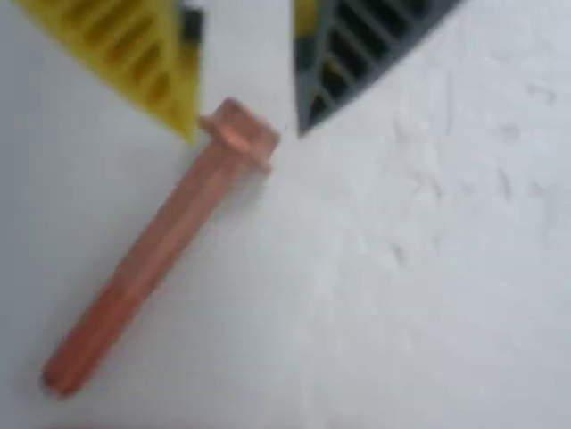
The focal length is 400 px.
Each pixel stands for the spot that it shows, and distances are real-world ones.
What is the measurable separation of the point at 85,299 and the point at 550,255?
239 mm

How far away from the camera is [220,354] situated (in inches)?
8.06

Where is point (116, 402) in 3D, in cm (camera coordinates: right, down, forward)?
(-8.5, 9.4, 20.5)

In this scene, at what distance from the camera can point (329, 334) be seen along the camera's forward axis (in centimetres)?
20.3

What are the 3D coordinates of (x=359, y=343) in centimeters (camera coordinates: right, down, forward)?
(3.7, 6.4, 20.2)

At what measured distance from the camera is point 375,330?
0.663ft

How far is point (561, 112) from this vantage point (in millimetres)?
213

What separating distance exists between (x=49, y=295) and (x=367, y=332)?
16.6 cm

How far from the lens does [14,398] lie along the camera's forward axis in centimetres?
20.7

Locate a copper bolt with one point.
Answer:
(155,269)

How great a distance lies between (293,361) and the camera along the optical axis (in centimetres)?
20.2

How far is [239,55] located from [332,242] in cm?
11.7

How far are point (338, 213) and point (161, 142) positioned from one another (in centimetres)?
10.5

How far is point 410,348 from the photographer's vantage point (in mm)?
200

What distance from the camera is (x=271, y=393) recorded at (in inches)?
7.92
